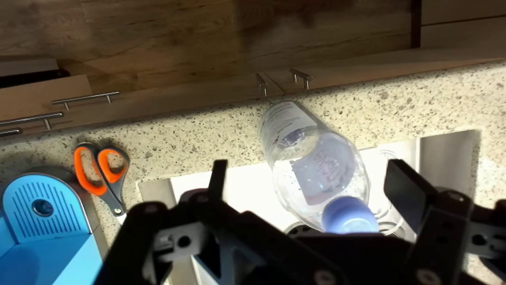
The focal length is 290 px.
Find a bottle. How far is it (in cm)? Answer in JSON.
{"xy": [315, 162], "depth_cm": 23.7}
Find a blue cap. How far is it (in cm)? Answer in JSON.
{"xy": [348, 218], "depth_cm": 17.2}
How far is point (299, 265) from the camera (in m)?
0.073
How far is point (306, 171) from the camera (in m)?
0.237
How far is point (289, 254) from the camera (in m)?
0.078
